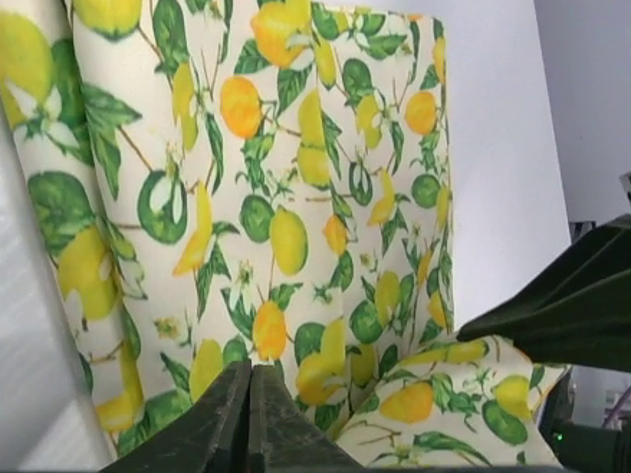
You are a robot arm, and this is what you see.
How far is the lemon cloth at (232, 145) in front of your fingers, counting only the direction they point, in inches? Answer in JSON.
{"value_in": 3.3}

